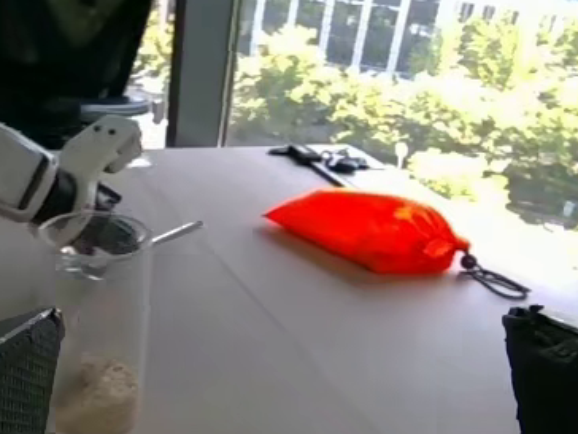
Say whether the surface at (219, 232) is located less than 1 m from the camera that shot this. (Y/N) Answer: Y
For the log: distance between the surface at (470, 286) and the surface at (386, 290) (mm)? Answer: about 96 mm
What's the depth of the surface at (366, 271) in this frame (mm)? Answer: about 648 mm
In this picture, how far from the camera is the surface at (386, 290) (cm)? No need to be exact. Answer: about 61 cm
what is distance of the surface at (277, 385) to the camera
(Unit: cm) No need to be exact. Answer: about 44 cm
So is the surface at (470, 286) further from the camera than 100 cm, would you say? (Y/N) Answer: N
